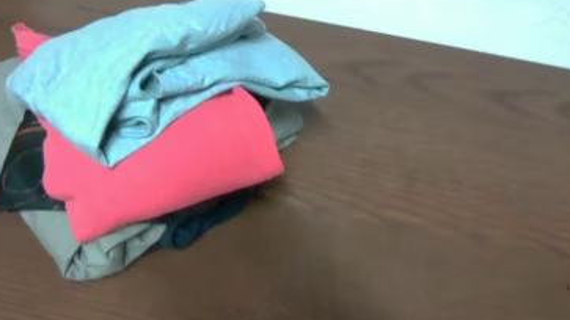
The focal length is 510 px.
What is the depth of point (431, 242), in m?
0.501
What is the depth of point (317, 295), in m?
0.449
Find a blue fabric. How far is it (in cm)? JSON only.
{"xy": [113, 79], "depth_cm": 37.0}
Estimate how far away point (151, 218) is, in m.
0.422
